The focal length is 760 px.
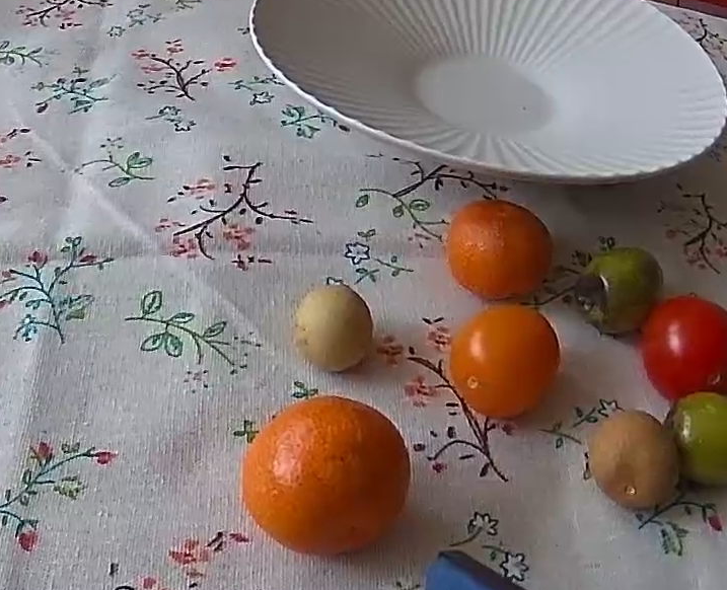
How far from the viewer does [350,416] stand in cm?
18.4

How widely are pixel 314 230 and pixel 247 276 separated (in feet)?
0.109

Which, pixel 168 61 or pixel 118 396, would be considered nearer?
pixel 118 396

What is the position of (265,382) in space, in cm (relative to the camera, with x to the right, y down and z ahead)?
(-3.0, 2.7, 23.1)

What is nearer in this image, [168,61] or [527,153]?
[527,153]

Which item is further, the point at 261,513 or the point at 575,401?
the point at 575,401

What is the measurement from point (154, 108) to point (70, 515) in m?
0.194

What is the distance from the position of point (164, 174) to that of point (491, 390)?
6.14 inches

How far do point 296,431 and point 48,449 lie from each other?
8.3 centimetres

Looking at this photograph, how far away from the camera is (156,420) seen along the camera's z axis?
21.8 cm

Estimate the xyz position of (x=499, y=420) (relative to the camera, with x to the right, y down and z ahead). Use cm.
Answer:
(4.3, 3.8, 23.1)

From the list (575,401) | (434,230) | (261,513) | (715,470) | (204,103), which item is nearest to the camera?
(261,513)

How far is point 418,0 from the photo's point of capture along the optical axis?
373 mm

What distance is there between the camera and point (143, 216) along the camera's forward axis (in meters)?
0.276

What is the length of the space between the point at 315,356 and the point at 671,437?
11.0cm

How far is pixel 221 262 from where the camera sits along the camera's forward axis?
262 mm

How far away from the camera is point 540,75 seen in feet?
1.179

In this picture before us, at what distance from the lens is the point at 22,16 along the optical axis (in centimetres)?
38.6

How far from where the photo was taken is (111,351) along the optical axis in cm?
23.5

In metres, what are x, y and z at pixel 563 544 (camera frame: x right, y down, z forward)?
(0.060, 0.068, 0.203)

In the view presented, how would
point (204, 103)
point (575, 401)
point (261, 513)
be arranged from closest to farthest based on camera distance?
point (261, 513)
point (575, 401)
point (204, 103)

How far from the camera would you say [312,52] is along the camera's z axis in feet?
1.034

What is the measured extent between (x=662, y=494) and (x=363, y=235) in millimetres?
140
